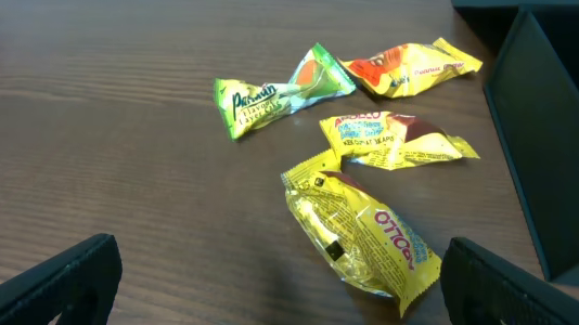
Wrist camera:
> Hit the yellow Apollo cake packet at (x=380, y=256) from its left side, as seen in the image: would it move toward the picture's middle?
No
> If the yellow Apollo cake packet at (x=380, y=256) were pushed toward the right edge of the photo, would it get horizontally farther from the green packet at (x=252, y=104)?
Yes
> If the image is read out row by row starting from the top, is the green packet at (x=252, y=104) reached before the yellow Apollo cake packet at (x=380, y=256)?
Yes
